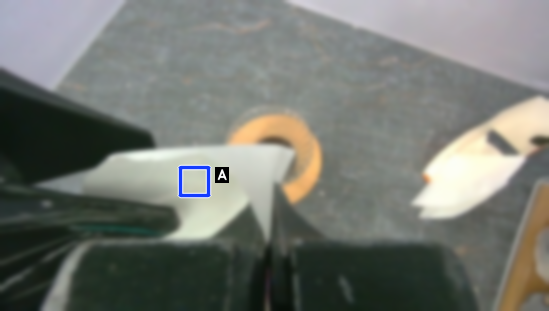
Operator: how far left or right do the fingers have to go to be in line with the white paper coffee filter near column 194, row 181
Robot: Around 36 mm to the left.
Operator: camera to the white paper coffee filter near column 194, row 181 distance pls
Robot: Roughly 133 mm.
